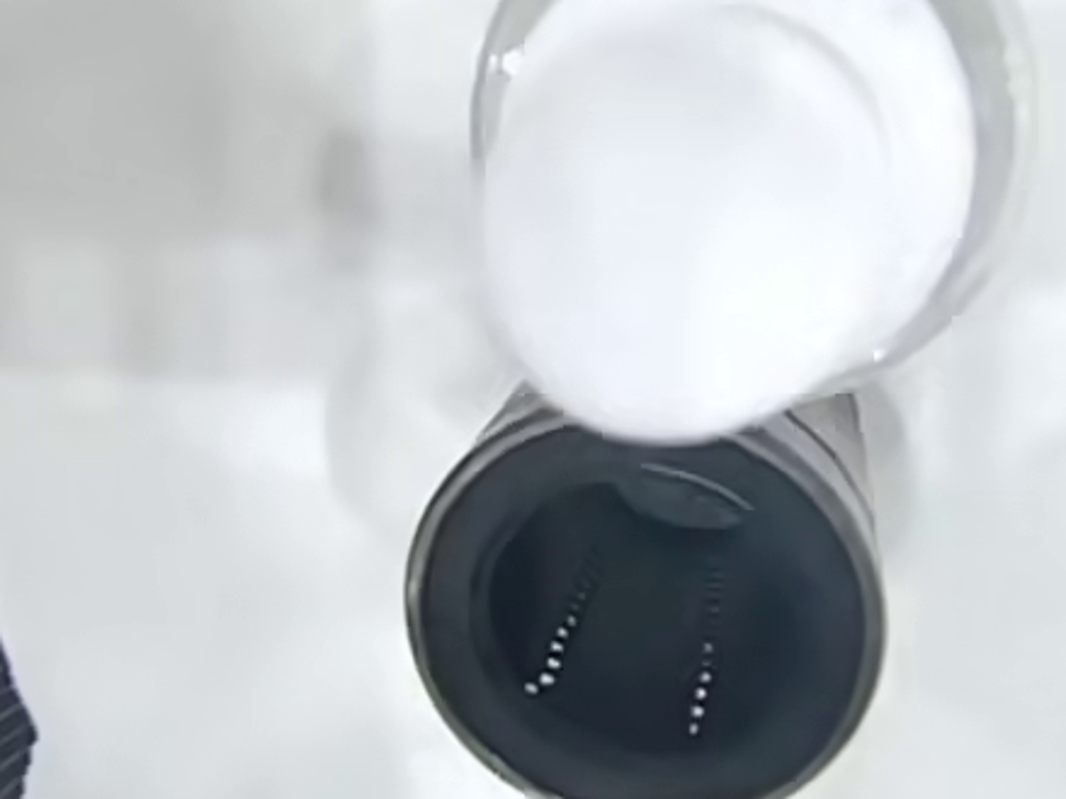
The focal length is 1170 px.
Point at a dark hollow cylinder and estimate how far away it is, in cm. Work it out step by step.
Position in the image: (642, 661)
Endpoints: (406, 610), (881, 617)
Apparent size = √((881 - 406)² + (617 - 610)²) = 475 px
True size ≈ 5.1 cm
Distance = focal length · true size / apparent size = 1170 · 5.1 / 475 = 12.6 cm
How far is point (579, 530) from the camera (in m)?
0.128
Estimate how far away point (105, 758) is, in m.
0.232
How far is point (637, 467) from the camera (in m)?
0.116
